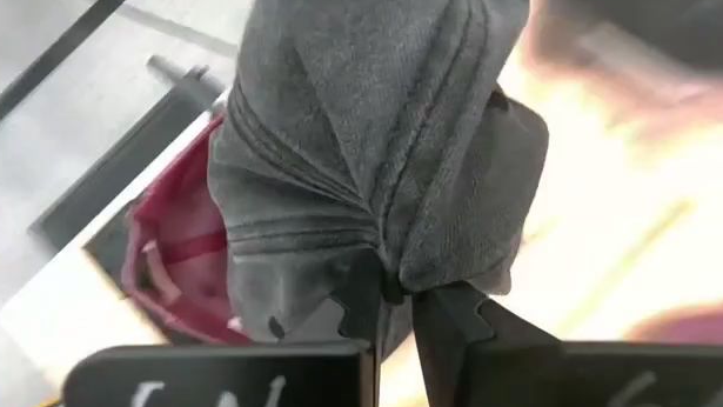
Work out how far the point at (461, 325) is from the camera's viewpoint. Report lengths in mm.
Approximately 65 millimetres

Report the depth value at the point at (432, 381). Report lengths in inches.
Approximately 3.2 inches

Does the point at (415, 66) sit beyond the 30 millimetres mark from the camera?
Yes

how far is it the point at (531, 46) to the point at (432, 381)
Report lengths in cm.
Approximately 33.9 centimetres

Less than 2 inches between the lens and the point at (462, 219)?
No

